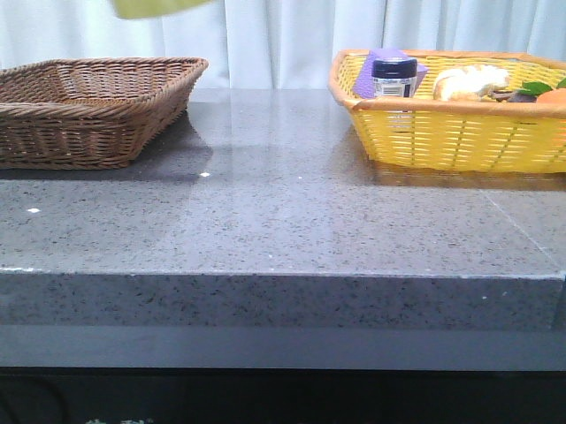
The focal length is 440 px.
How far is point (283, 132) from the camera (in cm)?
87.7
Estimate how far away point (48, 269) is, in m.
0.254
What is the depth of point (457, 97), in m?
0.560
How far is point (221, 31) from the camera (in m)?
0.806
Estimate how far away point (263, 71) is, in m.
0.822
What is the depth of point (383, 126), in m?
0.347
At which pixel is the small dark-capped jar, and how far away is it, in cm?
(395, 78), 46.9 cm
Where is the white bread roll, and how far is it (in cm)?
(465, 83), 58.1 cm
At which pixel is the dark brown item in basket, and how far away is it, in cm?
(515, 97), 53.2 cm
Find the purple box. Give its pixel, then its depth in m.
(363, 88), 0.579 m
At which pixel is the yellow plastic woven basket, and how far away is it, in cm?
(428, 132), 34.7 cm
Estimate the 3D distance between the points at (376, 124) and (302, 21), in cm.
52.9
